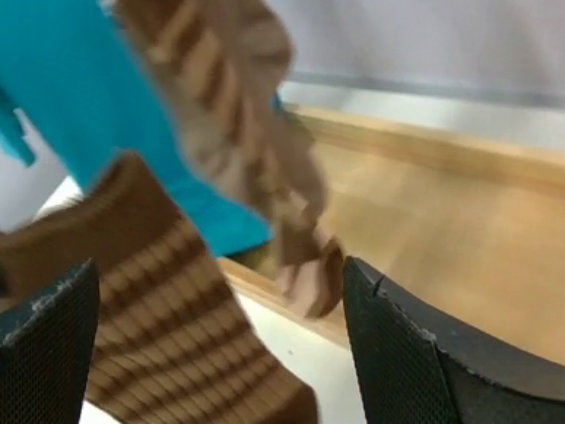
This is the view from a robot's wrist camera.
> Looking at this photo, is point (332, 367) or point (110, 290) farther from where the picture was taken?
Probably point (332, 367).
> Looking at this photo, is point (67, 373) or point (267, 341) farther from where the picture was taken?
Probably point (267, 341).
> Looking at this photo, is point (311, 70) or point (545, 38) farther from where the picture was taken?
Probably point (311, 70).
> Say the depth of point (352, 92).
It's 777 mm away.
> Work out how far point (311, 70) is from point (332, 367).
Roughly 471 mm in a straight line.
